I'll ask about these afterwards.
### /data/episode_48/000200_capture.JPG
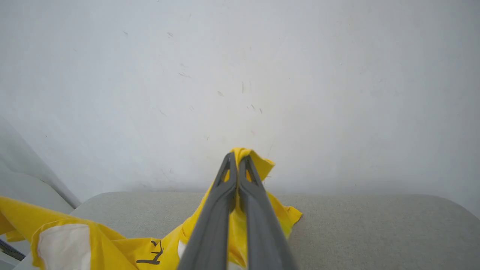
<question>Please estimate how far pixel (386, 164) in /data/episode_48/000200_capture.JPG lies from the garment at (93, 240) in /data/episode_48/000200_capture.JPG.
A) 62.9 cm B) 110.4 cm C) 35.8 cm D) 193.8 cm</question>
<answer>A</answer>
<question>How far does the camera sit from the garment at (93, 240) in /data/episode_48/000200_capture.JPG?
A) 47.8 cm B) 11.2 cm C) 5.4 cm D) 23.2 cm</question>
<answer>D</answer>
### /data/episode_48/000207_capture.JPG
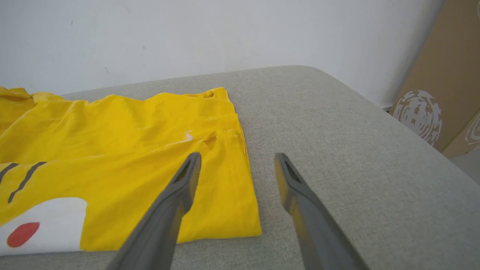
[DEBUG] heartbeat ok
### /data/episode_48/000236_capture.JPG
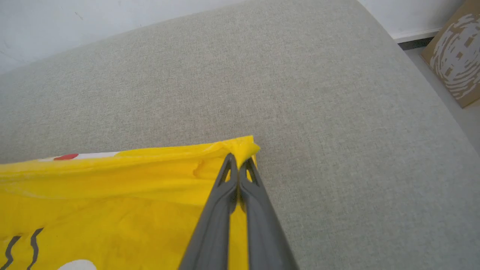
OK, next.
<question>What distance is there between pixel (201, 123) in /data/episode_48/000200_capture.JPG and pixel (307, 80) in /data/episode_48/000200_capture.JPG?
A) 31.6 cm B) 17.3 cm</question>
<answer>A</answer>
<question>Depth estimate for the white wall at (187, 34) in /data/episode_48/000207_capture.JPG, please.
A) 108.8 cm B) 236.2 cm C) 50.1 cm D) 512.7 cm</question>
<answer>C</answer>
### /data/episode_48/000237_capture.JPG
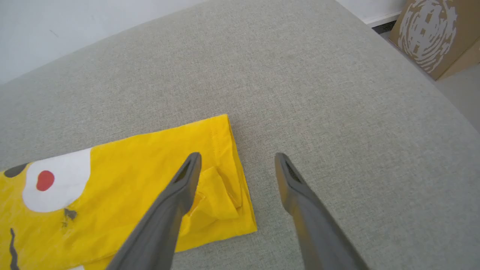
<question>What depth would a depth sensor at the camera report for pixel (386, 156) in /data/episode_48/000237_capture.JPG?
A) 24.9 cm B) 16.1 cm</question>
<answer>B</answer>
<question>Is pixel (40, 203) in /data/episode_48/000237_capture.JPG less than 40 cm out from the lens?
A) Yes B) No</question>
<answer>A</answer>
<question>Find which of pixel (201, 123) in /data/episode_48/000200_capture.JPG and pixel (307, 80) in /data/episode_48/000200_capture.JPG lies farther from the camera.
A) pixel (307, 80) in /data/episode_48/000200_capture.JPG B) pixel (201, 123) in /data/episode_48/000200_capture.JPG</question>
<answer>B</answer>
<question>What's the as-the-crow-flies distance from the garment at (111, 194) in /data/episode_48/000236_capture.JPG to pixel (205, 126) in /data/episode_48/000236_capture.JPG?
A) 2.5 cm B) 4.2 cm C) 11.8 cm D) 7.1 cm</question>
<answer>C</answer>
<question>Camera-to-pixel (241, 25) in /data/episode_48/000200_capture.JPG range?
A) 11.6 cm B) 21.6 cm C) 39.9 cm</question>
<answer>C</answer>
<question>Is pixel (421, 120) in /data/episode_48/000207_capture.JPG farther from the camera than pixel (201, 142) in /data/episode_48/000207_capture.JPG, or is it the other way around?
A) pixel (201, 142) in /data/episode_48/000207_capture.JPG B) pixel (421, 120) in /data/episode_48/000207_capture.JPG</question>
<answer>B</answer>
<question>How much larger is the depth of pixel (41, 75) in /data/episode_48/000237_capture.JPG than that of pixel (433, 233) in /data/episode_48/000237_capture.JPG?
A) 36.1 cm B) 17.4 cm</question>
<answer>B</answer>
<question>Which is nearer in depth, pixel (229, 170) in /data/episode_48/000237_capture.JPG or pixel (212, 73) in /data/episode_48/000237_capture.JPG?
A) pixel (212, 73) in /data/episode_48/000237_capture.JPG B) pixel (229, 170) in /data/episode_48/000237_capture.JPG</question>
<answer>B</answer>
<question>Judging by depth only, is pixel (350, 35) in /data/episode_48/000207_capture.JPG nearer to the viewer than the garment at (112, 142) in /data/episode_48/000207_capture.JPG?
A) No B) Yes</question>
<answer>A</answer>
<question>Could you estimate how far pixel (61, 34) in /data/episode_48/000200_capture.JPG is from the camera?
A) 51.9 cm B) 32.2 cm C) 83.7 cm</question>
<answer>A</answer>
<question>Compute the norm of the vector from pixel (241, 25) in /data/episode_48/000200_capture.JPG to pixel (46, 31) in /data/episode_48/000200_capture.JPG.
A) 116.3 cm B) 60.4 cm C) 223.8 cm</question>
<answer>B</answer>
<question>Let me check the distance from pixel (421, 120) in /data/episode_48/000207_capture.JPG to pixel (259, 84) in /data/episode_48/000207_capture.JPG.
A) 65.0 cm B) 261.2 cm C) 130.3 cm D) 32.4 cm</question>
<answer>A</answer>
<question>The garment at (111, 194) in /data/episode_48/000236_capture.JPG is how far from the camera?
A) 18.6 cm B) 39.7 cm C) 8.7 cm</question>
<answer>A</answer>
